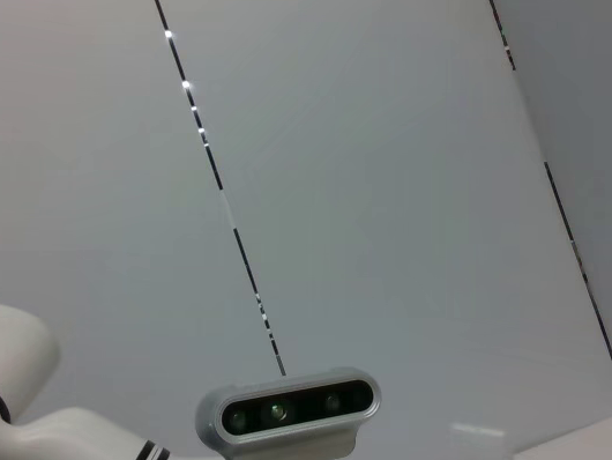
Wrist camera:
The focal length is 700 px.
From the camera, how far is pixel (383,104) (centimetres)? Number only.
89
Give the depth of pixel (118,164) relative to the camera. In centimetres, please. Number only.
85
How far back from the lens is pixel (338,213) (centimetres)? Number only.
88
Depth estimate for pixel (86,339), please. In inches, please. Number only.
33
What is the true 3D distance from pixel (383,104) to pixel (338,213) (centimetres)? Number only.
15
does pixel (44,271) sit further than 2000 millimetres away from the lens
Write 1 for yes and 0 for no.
0
